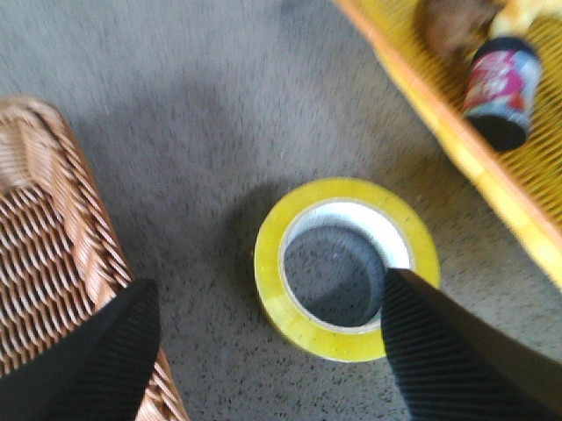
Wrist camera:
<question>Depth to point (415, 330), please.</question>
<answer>9.7cm</answer>
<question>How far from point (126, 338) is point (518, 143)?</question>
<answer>28.4cm</answer>
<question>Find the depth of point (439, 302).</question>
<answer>9.2cm</answer>
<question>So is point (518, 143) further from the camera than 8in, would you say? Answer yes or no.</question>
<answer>yes</answer>
